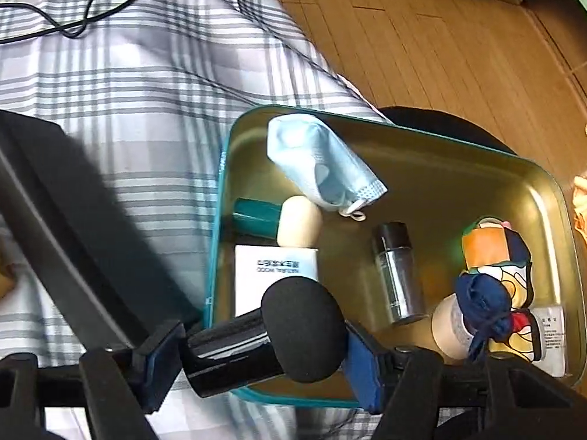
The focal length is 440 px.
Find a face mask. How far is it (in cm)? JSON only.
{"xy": [318, 162], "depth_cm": 26.0}
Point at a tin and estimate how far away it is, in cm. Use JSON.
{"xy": [554, 211], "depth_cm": 33.7}
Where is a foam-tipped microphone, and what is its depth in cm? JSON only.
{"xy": [303, 337], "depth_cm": 12.8}
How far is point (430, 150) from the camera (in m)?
0.339
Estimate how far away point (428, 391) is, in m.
0.080
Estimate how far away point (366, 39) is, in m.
0.954
